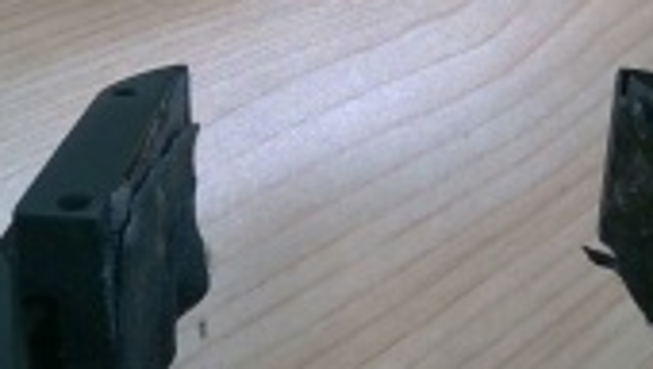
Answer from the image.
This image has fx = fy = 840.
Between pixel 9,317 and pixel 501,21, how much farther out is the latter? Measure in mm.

Roughly 129 millimetres.

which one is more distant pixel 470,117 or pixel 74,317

Pixel 470,117.

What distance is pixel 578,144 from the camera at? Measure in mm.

Roughly 189 millimetres.

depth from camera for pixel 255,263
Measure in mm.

Roughly 155 millimetres.

